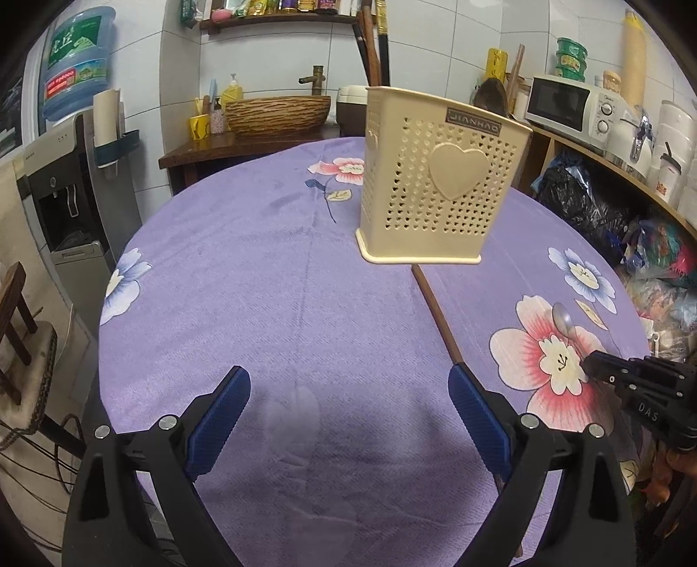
### For the spot at pixel (x=357, y=324) and the spot at pixel (x=264, y=191), which is farther from the camera?
The spot at pixel (x=264, y=191).

### From the camera, how far is the spot at pixel (x=335, y=307), in centimetres?
20.0 cm.

### Which is nearest the camera out of the spot at pixel (x=390, y=510) and the spot at pixel (x=300, y=241)?
The spot at pixel (x=390, y=510).

